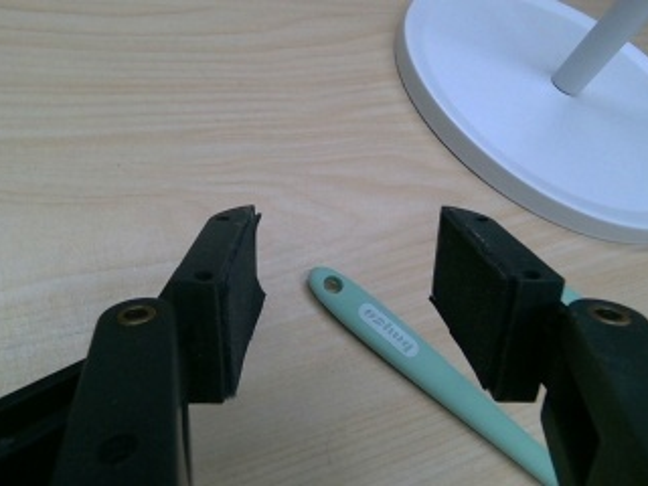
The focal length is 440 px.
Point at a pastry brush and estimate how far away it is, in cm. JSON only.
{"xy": [416, 355], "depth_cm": 14.8}
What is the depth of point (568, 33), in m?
0.30
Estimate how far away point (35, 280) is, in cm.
13.5
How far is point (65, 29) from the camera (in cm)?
19.5
